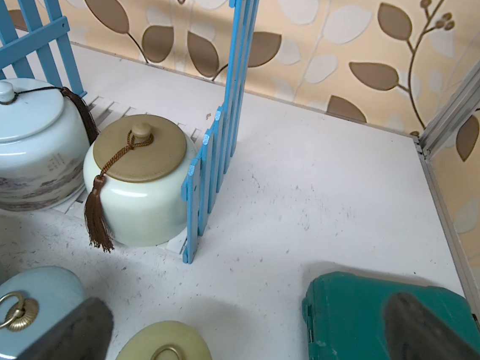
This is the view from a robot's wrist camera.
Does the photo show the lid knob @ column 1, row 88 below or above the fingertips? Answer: In the photo, the lid knob @ column 1, row 88 is above the fingertips.
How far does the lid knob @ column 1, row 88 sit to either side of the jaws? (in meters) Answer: It comes to 0.251 meters to the left.
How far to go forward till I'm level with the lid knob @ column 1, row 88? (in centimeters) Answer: Around 22.3 centimeters forward.
